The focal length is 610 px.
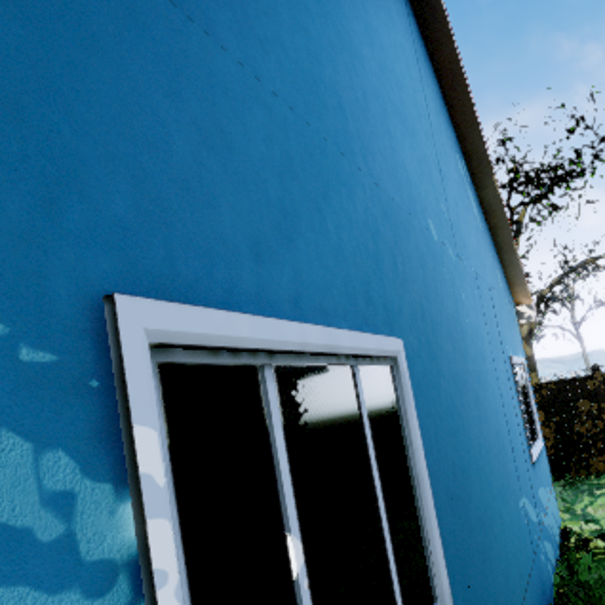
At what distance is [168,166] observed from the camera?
1.62 metres

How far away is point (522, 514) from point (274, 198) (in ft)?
15.8

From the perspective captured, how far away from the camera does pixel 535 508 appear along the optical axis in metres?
6.66

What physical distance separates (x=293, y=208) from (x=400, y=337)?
1160 millimetres

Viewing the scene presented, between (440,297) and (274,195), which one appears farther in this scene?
(440,297)

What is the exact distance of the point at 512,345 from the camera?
8.26 meters

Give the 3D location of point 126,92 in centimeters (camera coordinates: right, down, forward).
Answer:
(-39, -49, 154)

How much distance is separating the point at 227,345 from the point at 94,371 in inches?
17.6

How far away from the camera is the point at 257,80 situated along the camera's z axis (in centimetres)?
226

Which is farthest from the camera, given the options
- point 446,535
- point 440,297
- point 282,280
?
point 440,297

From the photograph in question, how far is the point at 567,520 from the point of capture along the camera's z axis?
380 inches

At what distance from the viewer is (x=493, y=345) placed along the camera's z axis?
6418 mm

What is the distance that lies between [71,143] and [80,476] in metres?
0.66

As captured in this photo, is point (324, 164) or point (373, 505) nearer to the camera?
point (373, 505)

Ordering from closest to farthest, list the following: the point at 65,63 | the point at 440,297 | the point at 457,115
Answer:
the point at 65,63
the point at 440,297
the point at 457,115

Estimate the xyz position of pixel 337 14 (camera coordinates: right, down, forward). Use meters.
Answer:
(0.23, -1.60, 3.48)

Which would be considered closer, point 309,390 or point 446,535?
point 309,390

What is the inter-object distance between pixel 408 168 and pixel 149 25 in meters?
2.86

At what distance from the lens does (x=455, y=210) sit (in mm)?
5998

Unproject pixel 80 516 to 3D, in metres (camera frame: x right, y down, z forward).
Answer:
(-0.37, 0.37, 1.11)

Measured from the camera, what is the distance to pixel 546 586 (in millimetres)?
6113

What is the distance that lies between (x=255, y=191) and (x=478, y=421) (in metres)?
3.29

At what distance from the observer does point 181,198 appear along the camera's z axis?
163 cm
